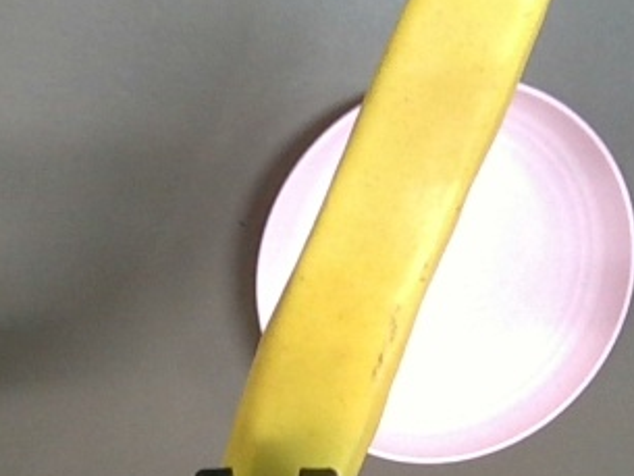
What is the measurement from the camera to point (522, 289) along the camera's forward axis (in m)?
0.413

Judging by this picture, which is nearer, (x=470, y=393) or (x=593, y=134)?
(x=593, y=134)

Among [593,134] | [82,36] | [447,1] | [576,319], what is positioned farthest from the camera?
[576,319]

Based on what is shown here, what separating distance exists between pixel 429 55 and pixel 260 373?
6.8 cm

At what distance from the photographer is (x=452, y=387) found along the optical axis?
41.8 cm

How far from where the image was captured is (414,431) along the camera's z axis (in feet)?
1.363

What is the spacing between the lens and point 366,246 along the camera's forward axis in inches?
5.89

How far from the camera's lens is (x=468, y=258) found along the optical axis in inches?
15.86

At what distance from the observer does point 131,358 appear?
0.391 meters

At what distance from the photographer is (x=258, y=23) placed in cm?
36.7

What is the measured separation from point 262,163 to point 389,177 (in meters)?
0.238

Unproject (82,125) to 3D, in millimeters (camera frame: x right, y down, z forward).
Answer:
(-106, -51, 361)

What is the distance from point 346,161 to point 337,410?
0.047 meters

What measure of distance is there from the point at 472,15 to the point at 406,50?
0.013m

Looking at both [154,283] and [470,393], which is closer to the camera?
[154,283]

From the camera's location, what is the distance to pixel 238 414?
160mm

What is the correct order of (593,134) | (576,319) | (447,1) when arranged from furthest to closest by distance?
(576,319), (593,134), (447,1)

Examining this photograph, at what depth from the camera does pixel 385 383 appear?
6.12 inches

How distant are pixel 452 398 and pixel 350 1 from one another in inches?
8.12

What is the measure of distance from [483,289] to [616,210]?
7.7 centimetres

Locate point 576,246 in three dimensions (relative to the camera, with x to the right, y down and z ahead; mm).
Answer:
(133, 4, 411)

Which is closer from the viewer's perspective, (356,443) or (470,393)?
(356,443)

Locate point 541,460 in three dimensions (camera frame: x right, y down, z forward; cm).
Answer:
(12.7, 12.6, 45.5)
